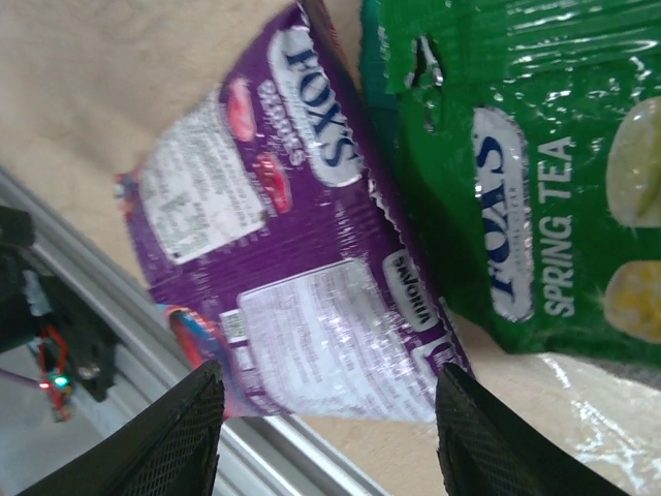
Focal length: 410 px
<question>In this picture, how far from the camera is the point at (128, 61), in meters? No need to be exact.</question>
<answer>I'd say 0.19 meters.</answer>
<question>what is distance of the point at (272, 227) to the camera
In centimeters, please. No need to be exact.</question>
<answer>Roughly 12 centimeters from the viewpoint.</answer>
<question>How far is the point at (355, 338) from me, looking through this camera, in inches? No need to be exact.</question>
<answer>About 5 inches.</answer>
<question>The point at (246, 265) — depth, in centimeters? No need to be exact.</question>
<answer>Somewhere near 14 centimeters.</answer>
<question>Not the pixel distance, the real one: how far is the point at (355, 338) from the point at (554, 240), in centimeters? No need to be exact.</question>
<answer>6 centimeters</answer>
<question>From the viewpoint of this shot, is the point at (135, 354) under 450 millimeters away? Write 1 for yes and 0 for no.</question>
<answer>1</answer>
